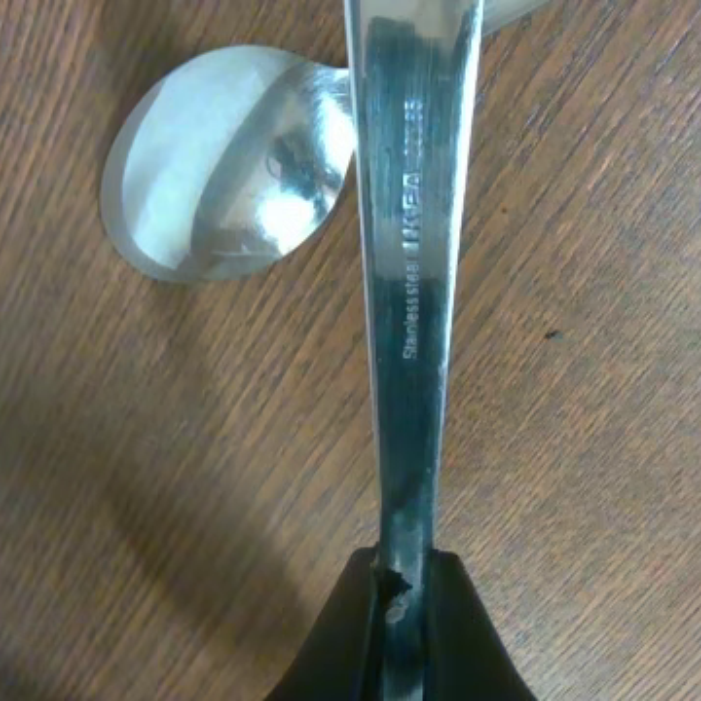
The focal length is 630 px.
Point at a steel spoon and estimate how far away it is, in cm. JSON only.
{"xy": [232, 152], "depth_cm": 13.2}
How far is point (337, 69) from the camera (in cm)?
12.8
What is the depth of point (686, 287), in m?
0.136
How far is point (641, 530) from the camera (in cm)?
15.4
